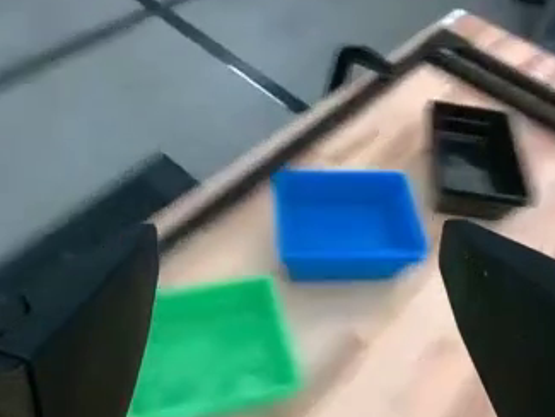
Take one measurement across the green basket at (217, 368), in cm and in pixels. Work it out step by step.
Physical span ≈ 12.0 cm
Edges: (187, 288), (218, 414)
Span in the image = √((218 − 187)² + (414 − 288)²) = 130 px
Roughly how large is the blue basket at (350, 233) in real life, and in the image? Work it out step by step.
Physical span ≈ 16.1 cm
Edges: (277, 224), (420, 224)
Span in the image = 420 − 277 = 143 px
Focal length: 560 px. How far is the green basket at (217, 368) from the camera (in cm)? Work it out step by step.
Distance from the camera = focal length × physical span ÷ span in the image = 560 × 12.0 ÷ 130 = 51.7 cm
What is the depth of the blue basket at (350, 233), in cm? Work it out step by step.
Distance from the camera = focal length × physical span ÷ span in the image = 560 × 16.1 ÷ 143 = 63.0 cm
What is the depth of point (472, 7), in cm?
276.7
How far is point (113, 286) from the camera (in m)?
0.081
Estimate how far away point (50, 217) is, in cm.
167.6
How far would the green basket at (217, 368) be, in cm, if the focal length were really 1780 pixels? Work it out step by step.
Distance from the camera = focal length × physical span ÷ span in the image = 1780 × 12.0 ÷ 130 = 164.3 cm
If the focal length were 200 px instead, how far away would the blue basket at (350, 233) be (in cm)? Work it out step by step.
Distance from the camera = focal length × physical span ÷ span in the image = 200 × 16.1 ÷ 143 = 22.5 cm
